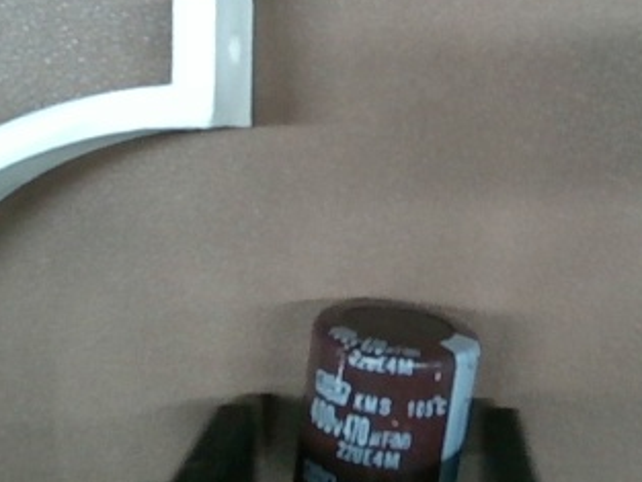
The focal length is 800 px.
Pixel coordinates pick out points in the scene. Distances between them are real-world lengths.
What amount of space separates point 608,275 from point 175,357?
87 millimetres

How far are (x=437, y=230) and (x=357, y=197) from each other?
17 millimetres

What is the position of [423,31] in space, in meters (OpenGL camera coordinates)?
(0.019, 0.039, -0.145)

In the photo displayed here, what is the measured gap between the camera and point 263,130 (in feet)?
0.501

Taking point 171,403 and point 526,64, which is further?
point 171,403

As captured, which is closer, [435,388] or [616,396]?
[435,388]

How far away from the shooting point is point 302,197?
15.5cm

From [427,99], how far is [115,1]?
0.201 feet

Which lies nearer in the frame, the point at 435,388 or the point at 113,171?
the point at 435,388

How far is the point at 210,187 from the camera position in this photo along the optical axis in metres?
0.156

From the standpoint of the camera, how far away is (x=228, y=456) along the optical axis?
149 millimetres

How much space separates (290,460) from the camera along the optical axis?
0.548 ft

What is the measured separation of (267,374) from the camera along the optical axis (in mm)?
163

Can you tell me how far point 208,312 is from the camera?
162mm

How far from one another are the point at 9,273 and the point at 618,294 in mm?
120

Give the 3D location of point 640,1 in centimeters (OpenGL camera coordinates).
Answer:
(5.9, 4.5, -13.9)

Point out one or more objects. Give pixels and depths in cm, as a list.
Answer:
- capacitor [380, 446]: 13.3 cm

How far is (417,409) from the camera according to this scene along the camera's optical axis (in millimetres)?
132
